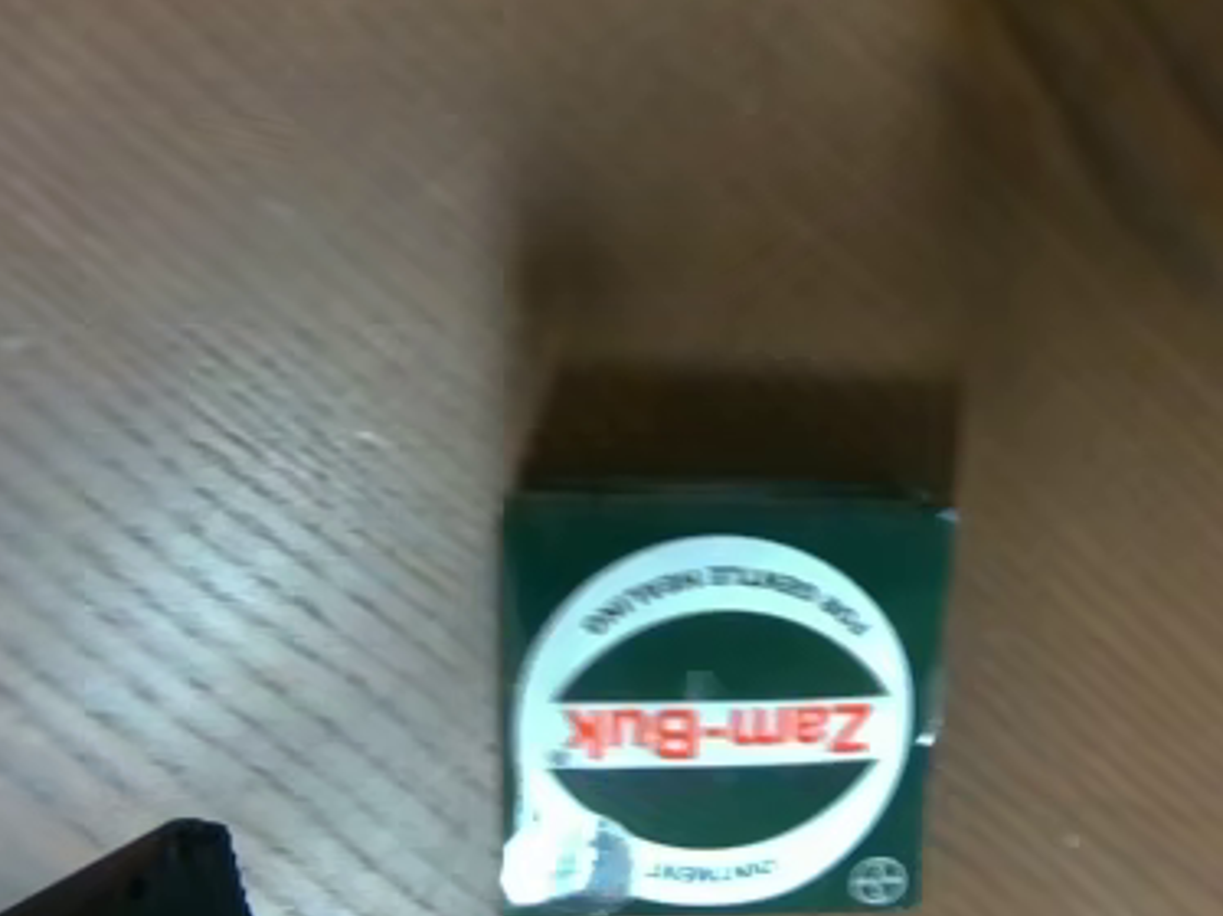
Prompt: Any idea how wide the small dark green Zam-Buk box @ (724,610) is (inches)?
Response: 2.4 inches

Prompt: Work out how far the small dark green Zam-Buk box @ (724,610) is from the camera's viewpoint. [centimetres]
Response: 14.2 centimetres

